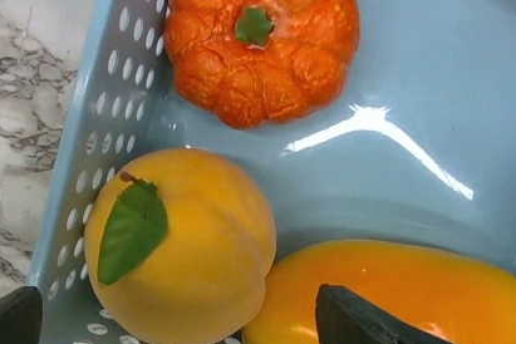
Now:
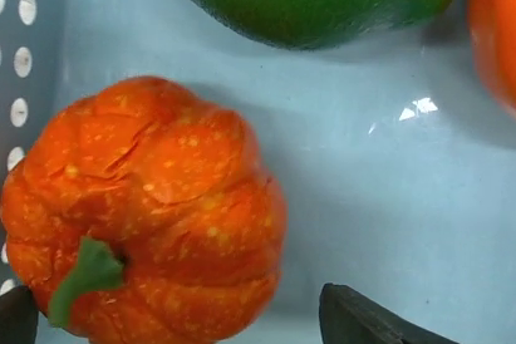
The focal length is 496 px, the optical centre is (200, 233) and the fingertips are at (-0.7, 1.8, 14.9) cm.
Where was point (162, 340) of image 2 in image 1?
[284, 87]
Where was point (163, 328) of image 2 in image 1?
[288, 76]
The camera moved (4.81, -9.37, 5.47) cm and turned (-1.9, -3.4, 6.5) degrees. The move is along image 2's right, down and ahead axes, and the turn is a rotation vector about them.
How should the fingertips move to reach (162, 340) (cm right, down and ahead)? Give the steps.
In image 1: (284, 87)
Lens distortion: small
Corrected for the turn = (284, 87) rotated by (1.9, 3.4, -6.5) degrees = (297, 57)
Disparity in y = 57 − 340 = -283 px
Pixels from centre = 57 − 233 = -176 px
Depth = (focal length × move down − pixels from centre × move ahead) / disparity = (496 × (-9.37) − (-176) × 5.47) / (-283) = (-4647.52 − (-962.72)) / (-283) = -3684.8 / (-283) = 13.0 cm
Right of the camera = (x − centre x) × depth / focal length = (162 − 200) × 13.0 / 496 = -1.0 cm
Down from the camera = (y − centre y) × depth / focal length = (340 − 233) × 13.0 / 496 = 2.8 cm
From the fingertips = (right, down, depth) − fingertips = (-1.0, 2.8, 13.0) − (-0.7, 1.8, 14.9) = (-0.3, 1.0, -1.9) cm
Between the fingers? yes
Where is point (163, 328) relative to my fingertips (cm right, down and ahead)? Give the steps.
In image 1: (288, 76)
Lens distortion: small
Corrected for the turn = (288, 76) rotated by (1.9, 3.4, -6.5) degrees = (300, 45)
Disparity in y = 45 − 328 = -283 px
Pixels from centre = 45 − 233 = -188 px
Depth = (focal length × move down − pixels from centre × move ahead) / disparity = (496 × (-9.37) − (-188) × 5.47) / (-283) = (-4647.52 − (-1028.36)) / (-283) = -3619.16 / (-283) = 12.8 cm
Right of the camera = (x − centre x) × depth / focal length = (163 − 200) × 12.8 / 496 = -1.0 cm
Down from the camera = (y − centre y) × depth / focal length = (328 − 233) × 12.8 / 496 = 2.5 cm
From the fingertips = (right, down, depth) − fingertips = (-1.0, 2.5, 12.8) − (-0.7, 1.8, 14.9) = (-0.3, 0.7, -2.1) cm
Between the fingers? maybe
